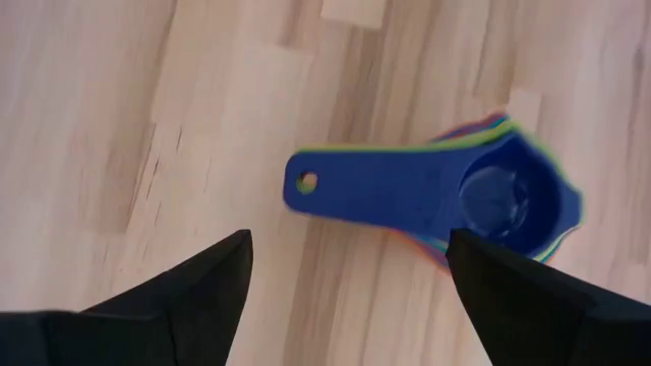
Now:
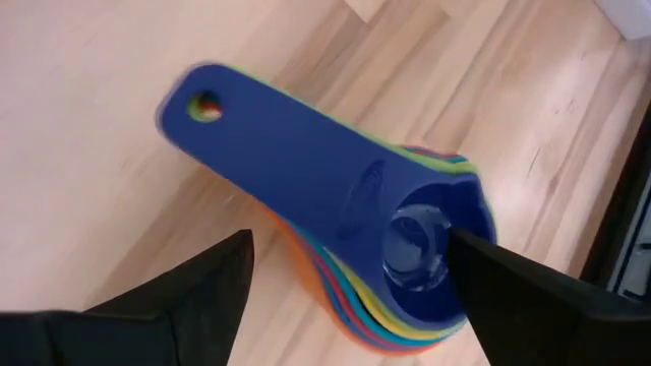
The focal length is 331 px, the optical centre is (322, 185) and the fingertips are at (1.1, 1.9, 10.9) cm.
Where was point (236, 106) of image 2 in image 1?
[324, 172]
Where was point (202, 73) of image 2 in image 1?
[295, 161]
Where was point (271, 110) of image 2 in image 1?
[346, 165]
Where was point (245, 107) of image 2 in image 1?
[330, 170]
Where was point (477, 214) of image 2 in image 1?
[531, 160]
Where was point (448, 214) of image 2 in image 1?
[508, 167]
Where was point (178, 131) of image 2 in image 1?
[299, 204]
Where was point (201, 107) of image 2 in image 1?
[305, 183]
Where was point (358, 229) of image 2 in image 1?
[435, 213]
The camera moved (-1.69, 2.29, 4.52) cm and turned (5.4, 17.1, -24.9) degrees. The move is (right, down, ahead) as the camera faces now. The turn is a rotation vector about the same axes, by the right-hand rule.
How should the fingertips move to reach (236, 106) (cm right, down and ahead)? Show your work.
Match in image 1: (324, 172)
Lens distortion: small
Without the rotation = (324, 172) rotated by (-5.4, -17.1, 24.9) degrees = (224, 183)
Shift in y = 183 - 106 = 77 px
Pixels from centre = 183 - 185 = -2 px
Depth = (focal length · move down - pixels from centre · move ahead) / shift = (331 · 2.29 - (-2) · 4.52) / 77 = (757.99 - (-9.04)) / 77 = 767.03 / 77 = 10.0 cm
Right of the camera = (x - centre x) · depth / focal length = (236 - 322) · 10.0 / 331 = -2.6 cm
Down from the camera = (y - centre y) · depth / focal length = (106 - 185) · 10.0 / 331 = -2.4 cm
From the fingertips = (right, down, depth) - fingertips = (-2.6, -2.4, 10.0) - (1.1, 1.9, 10.9) = (-3.7, -4.3, -0.9) cm
Would the fingertips close on that exact spot? no
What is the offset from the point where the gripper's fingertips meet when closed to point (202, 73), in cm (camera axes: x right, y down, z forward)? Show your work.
Match in image 1: (295, 161)
Lens distortion: small
Without the rotation = (295, 161) rotated by (-5.4, -17.1, 24.9) degrees = (200, 159)
Shift in y = 159 - 73 = 86 px
Pixels from centre = 159 - 185 = -26 px
Depth = (focal length · move down - pixels from centre · move ahead) / shift = (331 · 2.29 - (-26) · 4.52) / 86 = (757.99 - (-117.52)) / 86 = 875.51 / 86 = 10.2 cm
Right of the camera = (x - centre x) · depth / focal length = (202 - 322) · 10.2 / 331 = -3.7 cm
Down from the camera = (y - centre y) · depth / focal length = (73 - 185) · 10.2 / 331 = -3.5 cm
From the fingertips = (right, down, depth) - fingertips = (-3.7, -3.5, 10.2) - (1.1, 1.9, 10.9) = (-4.8, -5.4, -0.7) cm
Would the fingertips close on that exact spot? no
